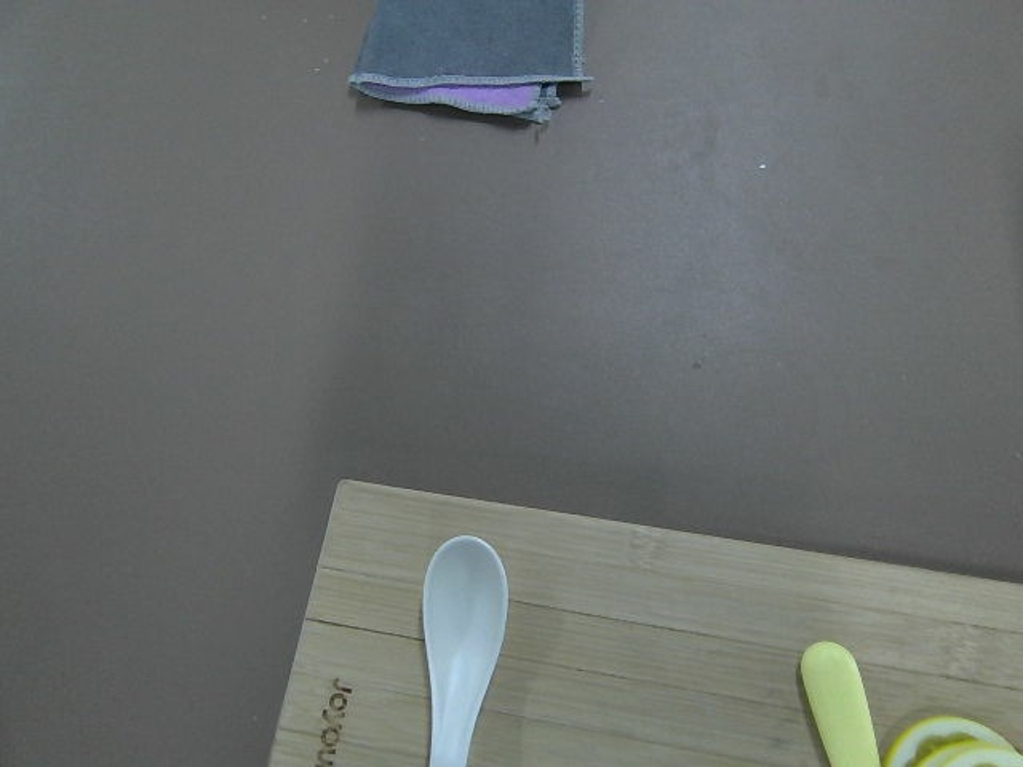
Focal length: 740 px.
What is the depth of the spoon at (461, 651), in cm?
30.8
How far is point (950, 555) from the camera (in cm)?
33.0
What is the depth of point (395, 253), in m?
0.40
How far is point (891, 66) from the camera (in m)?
0.42
